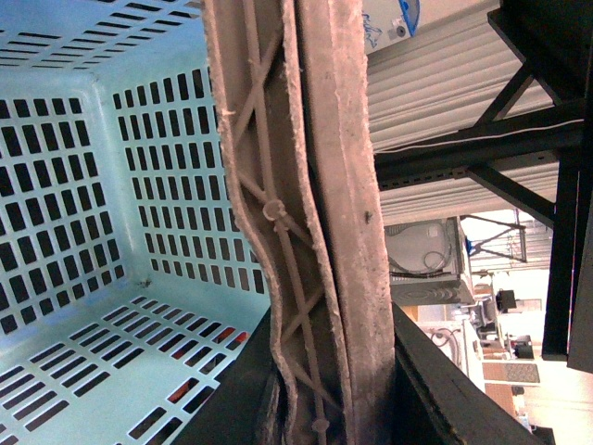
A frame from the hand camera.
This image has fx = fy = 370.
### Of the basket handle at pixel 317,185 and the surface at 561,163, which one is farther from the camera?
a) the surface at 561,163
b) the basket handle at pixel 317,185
a

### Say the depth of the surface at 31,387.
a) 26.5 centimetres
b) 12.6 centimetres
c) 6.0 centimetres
a

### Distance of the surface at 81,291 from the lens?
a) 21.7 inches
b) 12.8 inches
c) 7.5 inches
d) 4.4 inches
b

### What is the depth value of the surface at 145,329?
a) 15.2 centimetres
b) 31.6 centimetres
b

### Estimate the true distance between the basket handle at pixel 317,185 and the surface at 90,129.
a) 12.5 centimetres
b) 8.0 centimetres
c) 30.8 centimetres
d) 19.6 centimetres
c

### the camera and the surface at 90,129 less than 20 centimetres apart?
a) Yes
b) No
b

